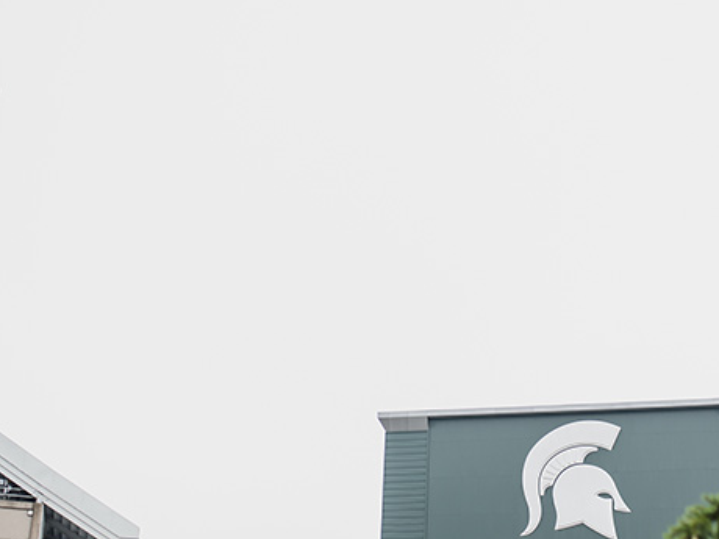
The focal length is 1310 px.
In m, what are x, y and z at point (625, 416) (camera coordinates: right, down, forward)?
(8.43, 4.65, 40.68)

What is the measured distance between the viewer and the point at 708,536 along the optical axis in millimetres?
8373

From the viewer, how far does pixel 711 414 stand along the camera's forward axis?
40186mm

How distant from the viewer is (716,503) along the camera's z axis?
28.0ft

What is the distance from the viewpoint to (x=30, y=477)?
49.1m

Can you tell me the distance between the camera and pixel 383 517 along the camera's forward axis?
4125 cm

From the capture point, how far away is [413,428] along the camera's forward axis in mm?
42380

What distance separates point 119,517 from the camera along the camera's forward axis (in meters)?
51.8

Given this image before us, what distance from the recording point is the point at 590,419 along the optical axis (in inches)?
1611

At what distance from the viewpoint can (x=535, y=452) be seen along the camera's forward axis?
134 ft
